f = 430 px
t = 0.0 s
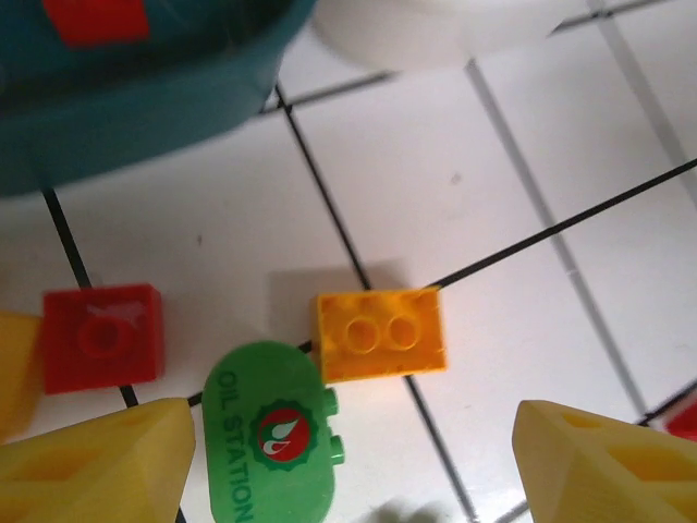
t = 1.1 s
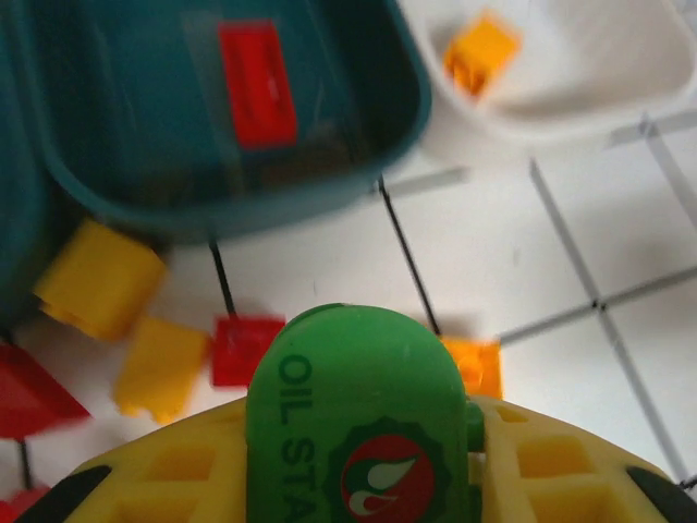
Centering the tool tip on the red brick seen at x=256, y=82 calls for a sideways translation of 5.2 cm to the left.
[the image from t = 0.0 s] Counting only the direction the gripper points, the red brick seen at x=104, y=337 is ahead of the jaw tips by 4.3 cm.
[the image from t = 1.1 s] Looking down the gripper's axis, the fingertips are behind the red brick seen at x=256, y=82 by 18.8 cm.
